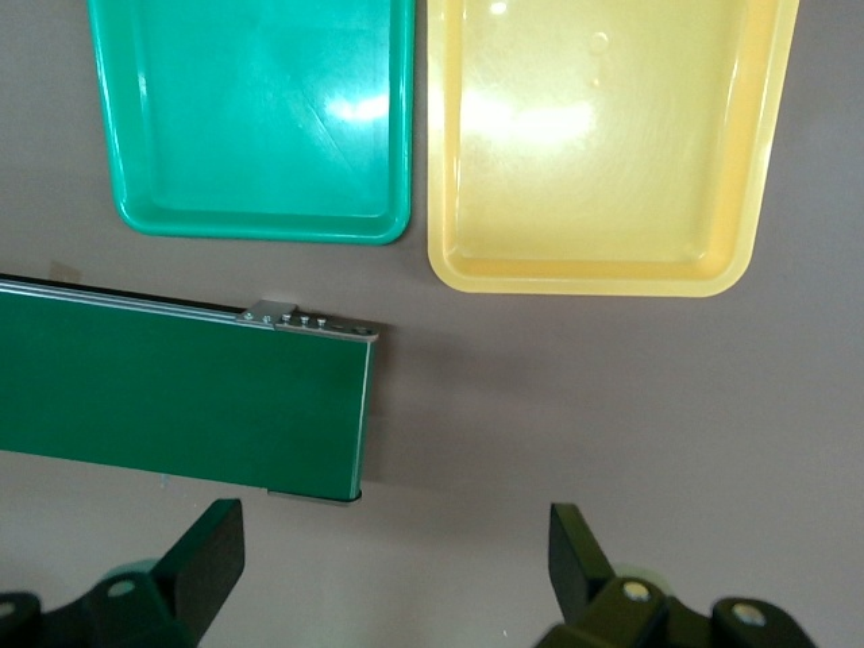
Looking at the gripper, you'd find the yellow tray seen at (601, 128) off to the right in this shot.
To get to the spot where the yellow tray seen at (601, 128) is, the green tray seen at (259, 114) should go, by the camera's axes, 28.4 cm to the right, 1.7 cm down and 1.1 cm back.
